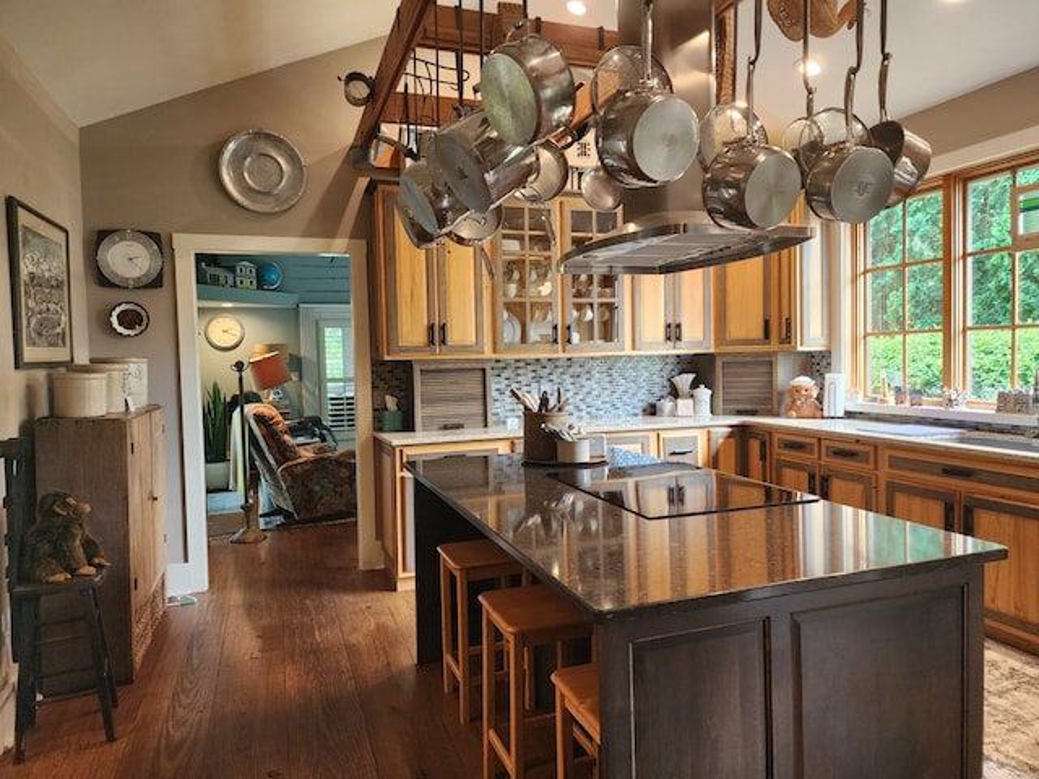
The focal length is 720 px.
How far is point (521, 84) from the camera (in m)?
1.520
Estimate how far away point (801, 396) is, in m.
4.785
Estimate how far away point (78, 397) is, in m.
2.978
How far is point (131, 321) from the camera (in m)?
4.055
